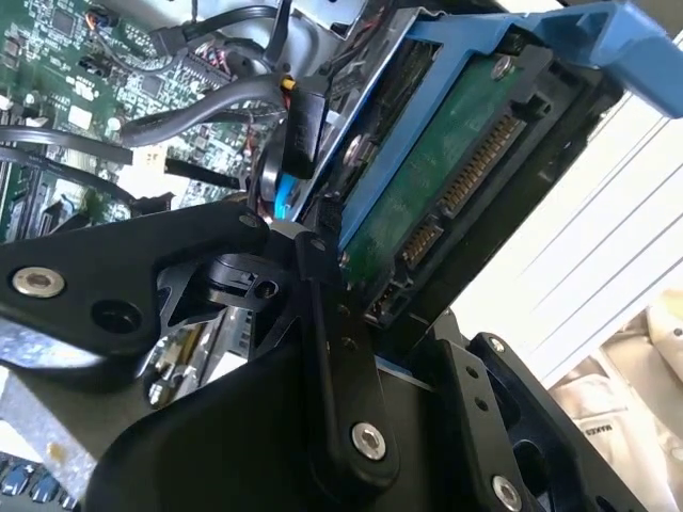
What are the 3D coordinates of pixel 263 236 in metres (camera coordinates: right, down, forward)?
(-0.019, -0.005, 0.104)

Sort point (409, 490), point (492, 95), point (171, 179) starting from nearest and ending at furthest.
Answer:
point (409, 490) → point (492, 95) → point (171, 179)

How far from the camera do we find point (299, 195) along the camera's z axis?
20.1 centimetres

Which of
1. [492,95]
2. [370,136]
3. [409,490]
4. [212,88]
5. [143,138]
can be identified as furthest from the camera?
[212,88]

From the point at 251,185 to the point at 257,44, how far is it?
9.5cm

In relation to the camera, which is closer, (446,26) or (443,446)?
(443,446)

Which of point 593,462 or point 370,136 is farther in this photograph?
point 370,136

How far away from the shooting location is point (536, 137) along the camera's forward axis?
0.271 feet

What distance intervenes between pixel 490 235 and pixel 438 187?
1.6 cm

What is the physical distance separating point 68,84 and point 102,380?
0.291 m

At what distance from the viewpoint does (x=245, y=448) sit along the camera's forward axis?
61 millimetres

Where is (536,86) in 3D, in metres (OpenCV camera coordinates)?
(0.037, -0.032, 0.080)

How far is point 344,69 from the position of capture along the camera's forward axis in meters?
0.200

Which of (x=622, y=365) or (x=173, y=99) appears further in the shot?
(x=622, y=365)

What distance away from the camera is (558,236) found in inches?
14.40

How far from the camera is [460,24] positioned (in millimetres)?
115

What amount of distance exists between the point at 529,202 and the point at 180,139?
268 mm

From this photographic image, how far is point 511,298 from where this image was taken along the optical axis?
39.9cm

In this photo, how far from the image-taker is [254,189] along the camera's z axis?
0.795ft

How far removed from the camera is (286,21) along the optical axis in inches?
7.71

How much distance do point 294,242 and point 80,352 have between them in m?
0.063

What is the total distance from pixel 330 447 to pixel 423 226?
0.183 ft

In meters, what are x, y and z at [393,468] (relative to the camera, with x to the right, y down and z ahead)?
(0.008, 0.032, 0.062)
